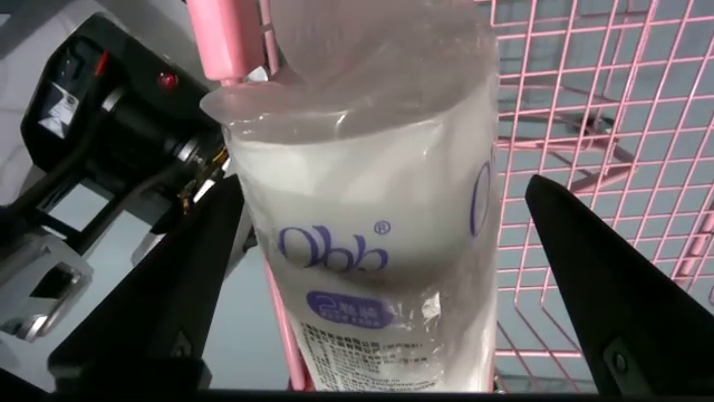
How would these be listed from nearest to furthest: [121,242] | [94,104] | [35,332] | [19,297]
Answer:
[19,297]
[35,332]
[94,104]
[121,242]

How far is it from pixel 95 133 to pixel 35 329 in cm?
33.3

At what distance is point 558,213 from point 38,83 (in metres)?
0.798

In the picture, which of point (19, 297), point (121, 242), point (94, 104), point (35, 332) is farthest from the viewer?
point (121, 242)

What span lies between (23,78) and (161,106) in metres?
0.207

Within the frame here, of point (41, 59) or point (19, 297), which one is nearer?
point (19, 297)

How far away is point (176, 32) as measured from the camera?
570 mm

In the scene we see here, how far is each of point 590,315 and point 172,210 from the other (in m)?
0.866

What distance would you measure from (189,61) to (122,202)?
274 mm

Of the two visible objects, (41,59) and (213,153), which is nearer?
(41,59)

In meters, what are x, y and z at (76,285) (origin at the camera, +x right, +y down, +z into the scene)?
(-0.402, 0.122, 0.534)

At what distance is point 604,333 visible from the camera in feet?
0.284

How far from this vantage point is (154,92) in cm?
62.9

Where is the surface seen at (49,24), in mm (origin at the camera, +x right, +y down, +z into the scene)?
(-462, -271, 561)

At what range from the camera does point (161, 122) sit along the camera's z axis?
667 millimetres

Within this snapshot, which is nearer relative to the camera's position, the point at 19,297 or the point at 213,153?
the point at 19,297

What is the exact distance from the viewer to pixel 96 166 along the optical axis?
0.654 metres

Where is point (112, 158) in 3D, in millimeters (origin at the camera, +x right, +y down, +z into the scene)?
(-442, -80, 674)

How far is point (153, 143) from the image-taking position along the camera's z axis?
0.686 metres

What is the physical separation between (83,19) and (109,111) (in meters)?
0.151

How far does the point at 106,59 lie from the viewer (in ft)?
2.000

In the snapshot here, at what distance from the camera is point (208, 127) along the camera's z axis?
69.0 cm

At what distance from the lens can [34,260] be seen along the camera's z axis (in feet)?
0.956
